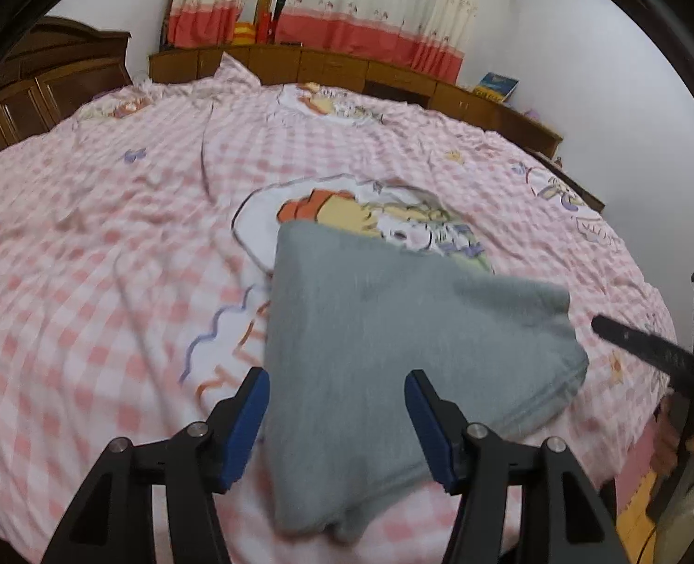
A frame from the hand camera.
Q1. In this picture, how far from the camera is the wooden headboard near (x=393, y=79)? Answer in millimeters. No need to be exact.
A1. 1870 mm

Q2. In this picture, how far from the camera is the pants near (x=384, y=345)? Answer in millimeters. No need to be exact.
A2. 194 mm

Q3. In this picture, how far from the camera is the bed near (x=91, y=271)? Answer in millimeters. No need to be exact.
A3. 192 mm

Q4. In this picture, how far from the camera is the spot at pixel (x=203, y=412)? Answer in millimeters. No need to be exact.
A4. 140 mm

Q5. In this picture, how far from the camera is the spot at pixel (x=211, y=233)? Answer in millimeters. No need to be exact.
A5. 260 mm

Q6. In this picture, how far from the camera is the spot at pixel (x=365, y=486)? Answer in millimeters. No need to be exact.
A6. 132 mm

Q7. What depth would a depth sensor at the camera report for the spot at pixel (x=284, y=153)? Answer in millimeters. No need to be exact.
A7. 432 mm

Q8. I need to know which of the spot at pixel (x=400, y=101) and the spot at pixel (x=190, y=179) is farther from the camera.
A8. The spot at pixel (x=400, y=101)

